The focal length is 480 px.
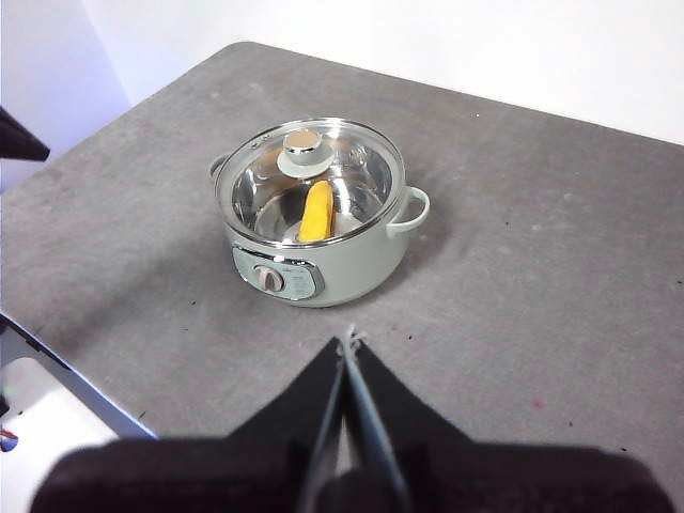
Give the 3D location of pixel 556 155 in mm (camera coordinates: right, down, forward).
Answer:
(328, -159, 772)

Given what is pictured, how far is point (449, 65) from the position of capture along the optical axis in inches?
35.37

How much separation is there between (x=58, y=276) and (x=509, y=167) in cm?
70.3

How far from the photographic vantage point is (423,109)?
88.8cm

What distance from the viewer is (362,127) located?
0.638 meters

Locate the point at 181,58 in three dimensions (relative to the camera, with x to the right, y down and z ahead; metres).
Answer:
(-0.462, -0.538, 1.323)

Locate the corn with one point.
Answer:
[317, 212]

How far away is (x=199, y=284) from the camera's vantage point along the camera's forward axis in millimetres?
676

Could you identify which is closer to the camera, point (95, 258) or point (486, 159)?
point (95, 258)

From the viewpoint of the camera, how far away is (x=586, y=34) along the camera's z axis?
73.5cm

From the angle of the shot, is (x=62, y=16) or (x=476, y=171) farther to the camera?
(x=62, y=16)

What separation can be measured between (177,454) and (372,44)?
100.6 cm

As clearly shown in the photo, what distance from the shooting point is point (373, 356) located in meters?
0.117

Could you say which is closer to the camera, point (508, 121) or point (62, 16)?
point (508, 121)

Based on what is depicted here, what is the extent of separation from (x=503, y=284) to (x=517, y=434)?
7.61 inches

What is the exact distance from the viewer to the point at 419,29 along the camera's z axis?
88.2cm

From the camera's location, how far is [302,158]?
55.9cm

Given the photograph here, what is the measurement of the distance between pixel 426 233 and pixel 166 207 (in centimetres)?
42.1
